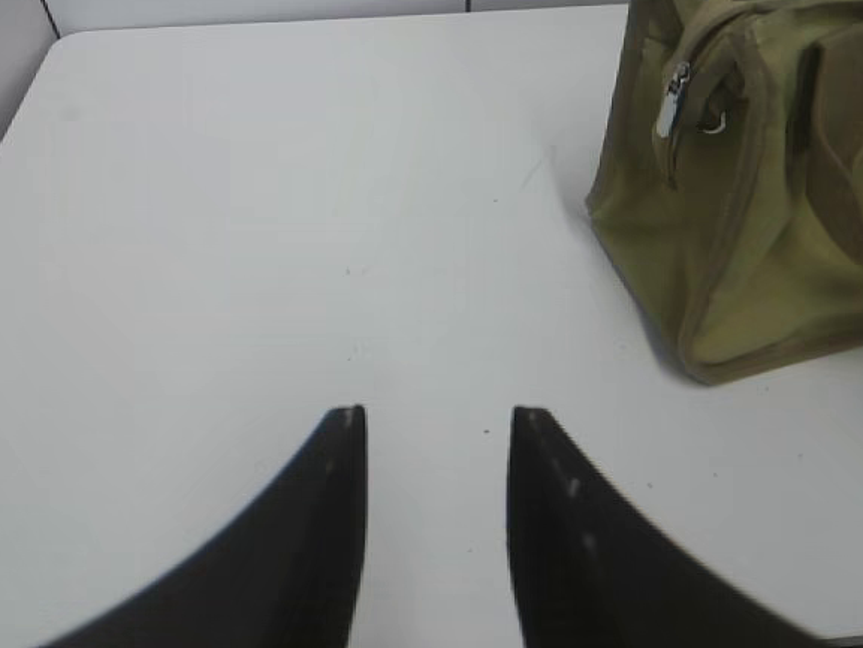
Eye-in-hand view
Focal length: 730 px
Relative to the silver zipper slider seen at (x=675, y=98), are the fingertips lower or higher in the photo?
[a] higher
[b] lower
[b]
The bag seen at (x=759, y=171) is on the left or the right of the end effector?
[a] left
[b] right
[b]
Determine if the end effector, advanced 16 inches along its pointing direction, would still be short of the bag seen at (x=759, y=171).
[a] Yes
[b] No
[b]
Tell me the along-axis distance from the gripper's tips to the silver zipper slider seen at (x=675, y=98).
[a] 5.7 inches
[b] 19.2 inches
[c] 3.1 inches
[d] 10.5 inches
[d]
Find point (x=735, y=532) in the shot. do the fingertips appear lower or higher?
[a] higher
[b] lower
[a]
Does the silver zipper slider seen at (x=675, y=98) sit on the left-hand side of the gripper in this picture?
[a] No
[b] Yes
[a]
